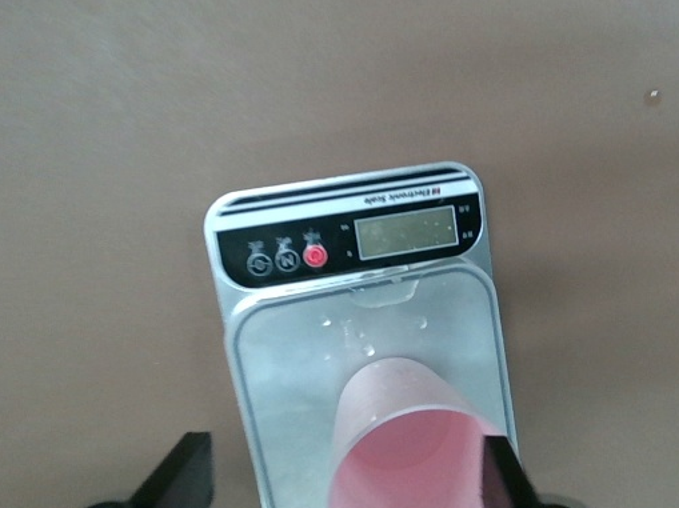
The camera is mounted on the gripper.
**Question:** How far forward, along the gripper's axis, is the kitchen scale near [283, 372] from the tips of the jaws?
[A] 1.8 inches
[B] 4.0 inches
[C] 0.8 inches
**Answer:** B

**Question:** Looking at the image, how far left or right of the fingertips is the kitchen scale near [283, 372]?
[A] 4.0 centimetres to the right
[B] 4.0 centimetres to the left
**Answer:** B

